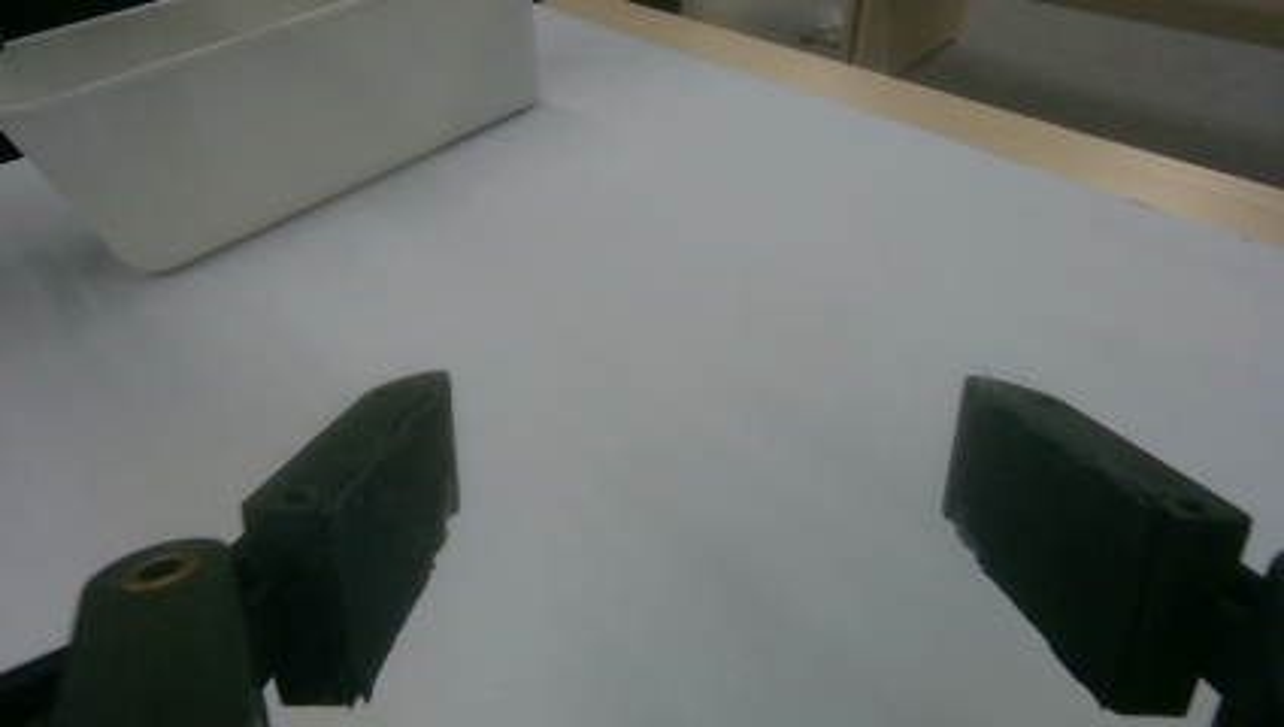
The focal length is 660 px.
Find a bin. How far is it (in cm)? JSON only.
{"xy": [286, 104], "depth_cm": 33.0}
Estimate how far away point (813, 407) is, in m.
0.25
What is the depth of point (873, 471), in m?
0.23
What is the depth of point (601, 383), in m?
0.27
